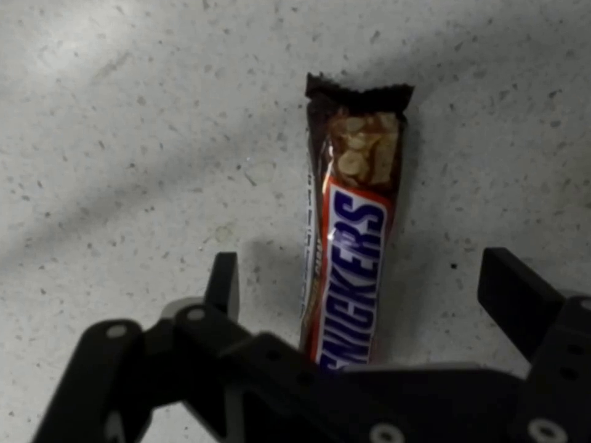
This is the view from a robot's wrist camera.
What's the range from the camera to the surface at [15, 190]?
16.9 centimeters or so.
What's the range from the camera to the surface at [204, 131]?
16.1 centimeters or so.
What's the range from the camera to the surface at [464, 286]?
18.1 centimeters or so.
